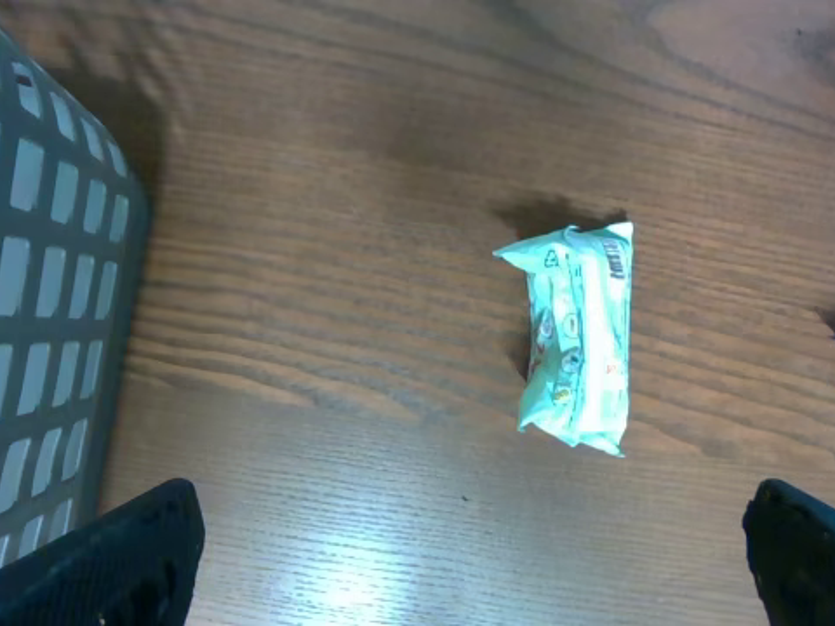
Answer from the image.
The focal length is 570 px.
Which direction and how far sideways to align the fingertips with the grey lattice basket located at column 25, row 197?
Left by 15 cm.
Determine the left-right offset of the small teal pack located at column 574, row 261 from the fingertips.
Right by 5 cm.
Is the grey lattice basket beyond where the jaws end up after a 27 cm advance along their pointing direction? Return a boolean.
False
Would a 8 cm advance of the TCP along its approach vector fall short of the small teal pack? Return a boolean.
True
